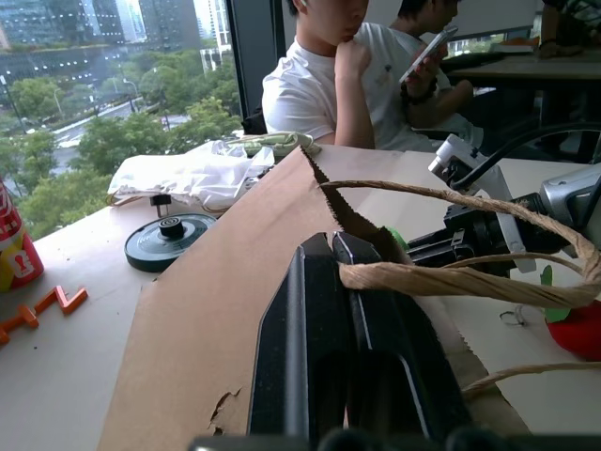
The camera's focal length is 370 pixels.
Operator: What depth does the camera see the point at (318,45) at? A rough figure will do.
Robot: The camera is 35 inches from the point at (318,45).
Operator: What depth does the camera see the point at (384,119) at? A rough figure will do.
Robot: The camera is 38 inches from the point at (384,119).
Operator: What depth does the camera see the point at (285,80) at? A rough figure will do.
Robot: The camera is 36 inches from the point at (285,80).
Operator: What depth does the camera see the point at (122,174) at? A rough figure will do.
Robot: The camera is 25 inches from the point at (122,174).
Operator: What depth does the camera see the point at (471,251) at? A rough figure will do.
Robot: The camera is 11 inches from the point at (471,251).
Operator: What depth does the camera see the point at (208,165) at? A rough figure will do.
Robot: The camera is 24 inches from the point at (208,165).
